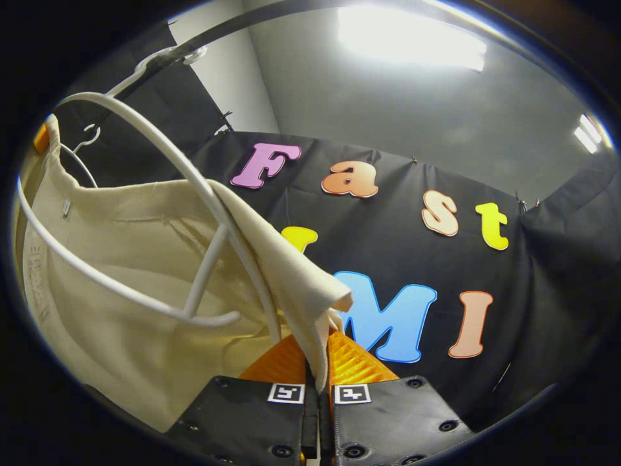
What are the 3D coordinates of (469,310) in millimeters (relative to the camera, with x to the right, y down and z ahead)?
(541, 297, 505)

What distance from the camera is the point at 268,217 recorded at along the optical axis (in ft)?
2.465

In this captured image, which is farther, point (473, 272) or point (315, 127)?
point (315, 127)

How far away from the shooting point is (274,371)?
0.262 feet

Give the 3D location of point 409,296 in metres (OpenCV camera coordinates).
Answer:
(0.306, 0.225, 0.566)

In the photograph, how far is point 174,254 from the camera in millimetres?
152

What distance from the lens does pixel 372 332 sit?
523mm

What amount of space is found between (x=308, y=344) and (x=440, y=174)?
3.480 ft

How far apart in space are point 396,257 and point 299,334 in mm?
613

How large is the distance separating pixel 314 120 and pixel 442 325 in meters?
2.639

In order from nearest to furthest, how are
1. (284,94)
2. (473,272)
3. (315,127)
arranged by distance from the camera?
(473,272), (284,94), (315,127)

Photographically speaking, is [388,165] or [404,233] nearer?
[404,233]

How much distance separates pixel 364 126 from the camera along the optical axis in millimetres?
2054

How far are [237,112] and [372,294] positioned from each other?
2.415 meters

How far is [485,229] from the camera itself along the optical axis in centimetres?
65.2

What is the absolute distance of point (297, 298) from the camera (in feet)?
0.305

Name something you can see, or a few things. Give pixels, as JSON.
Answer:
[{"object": "black rail", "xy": [214, 29]}, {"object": "white hanger", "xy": [207, 266]}]

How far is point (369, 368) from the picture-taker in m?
0.080
